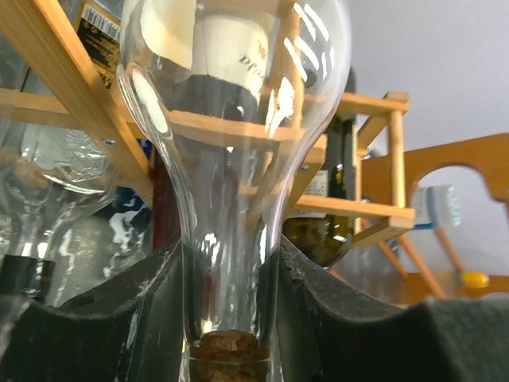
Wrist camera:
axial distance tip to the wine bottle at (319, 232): 10cm.
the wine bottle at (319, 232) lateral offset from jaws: Right 8cm.
